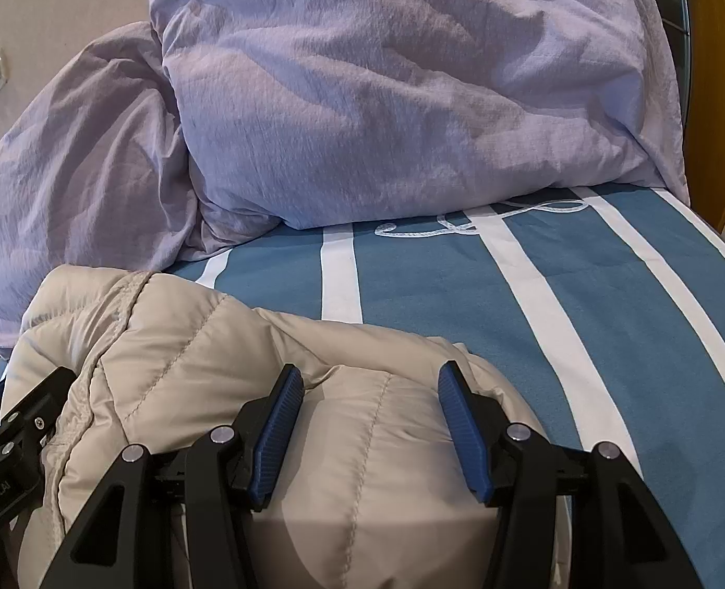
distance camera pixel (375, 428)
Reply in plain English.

10.1cm or so.

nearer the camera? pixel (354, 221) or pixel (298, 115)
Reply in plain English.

Pixel (298, 115).

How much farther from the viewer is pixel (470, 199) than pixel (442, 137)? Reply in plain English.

My estimate is 3.6cm.

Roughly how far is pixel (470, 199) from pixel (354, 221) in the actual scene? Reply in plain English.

approx 10.5cm

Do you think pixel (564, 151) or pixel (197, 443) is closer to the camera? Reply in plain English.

Should be pixel (197, 443).

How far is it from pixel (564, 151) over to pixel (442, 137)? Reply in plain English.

About 12.3cm, straight-line.

